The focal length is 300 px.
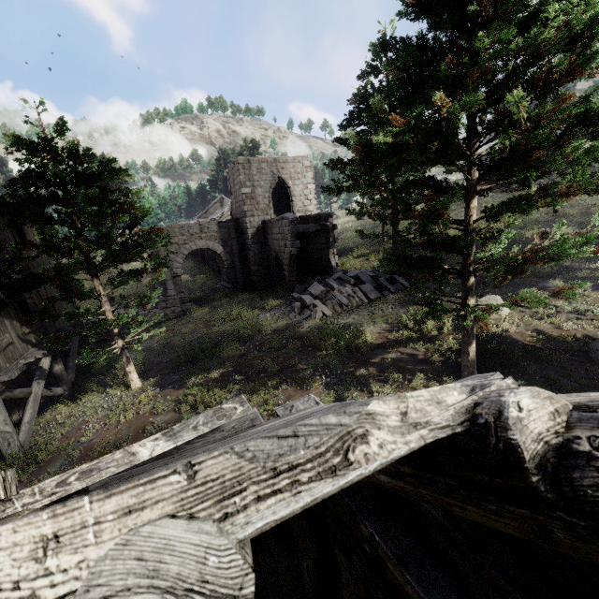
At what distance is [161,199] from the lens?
60531mm

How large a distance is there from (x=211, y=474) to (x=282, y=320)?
48.8ft

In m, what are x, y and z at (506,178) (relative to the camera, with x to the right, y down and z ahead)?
(4.72, -2.76, 6.82)

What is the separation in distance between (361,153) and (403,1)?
299 cm

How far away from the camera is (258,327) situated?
581 inches

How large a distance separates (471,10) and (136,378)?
1441cm

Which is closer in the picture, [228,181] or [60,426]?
[60,426]

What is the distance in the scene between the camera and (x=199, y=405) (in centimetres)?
930

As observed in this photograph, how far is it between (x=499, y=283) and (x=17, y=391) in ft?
49.3

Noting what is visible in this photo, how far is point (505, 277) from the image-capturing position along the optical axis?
7.63m

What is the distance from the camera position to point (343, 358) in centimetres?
977

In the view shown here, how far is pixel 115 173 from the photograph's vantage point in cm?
1037

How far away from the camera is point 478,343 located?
8.78m

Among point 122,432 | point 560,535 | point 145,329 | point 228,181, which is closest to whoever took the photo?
point 560,535

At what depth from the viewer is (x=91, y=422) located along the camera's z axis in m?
10.7

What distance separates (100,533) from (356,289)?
14585 mm

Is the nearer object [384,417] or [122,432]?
[384,417]

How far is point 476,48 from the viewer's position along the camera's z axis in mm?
4559

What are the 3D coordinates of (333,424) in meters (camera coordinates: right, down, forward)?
(0.08, 0.31, 0.74)

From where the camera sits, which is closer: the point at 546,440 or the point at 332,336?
the point at 546,440

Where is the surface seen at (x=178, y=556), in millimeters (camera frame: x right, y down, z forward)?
(-203, 430, 501)

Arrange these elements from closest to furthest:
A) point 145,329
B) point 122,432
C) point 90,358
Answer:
point 122,432 → point 90,358 → point 145,329

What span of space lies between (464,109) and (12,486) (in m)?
6.54
